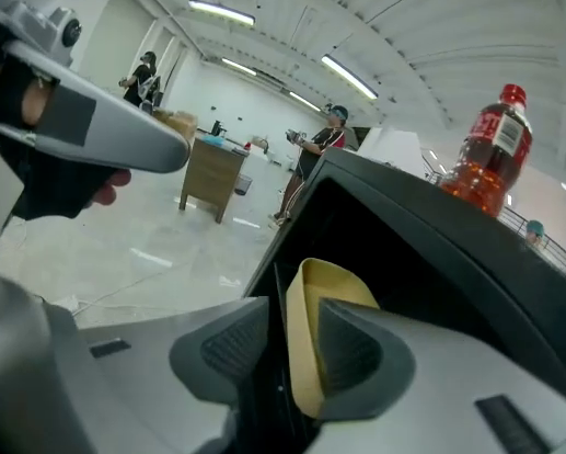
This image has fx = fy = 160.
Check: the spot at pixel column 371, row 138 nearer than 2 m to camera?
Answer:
No
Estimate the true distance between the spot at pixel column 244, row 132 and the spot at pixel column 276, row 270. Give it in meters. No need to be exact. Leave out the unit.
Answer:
5.7
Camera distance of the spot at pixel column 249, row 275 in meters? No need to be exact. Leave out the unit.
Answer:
1.3
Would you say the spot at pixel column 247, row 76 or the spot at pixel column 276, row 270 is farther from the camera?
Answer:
spot at pixel column 247, row 76
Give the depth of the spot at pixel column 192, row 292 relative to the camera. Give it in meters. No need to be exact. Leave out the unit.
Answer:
1.0
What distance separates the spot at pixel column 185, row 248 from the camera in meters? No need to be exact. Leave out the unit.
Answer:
1.2
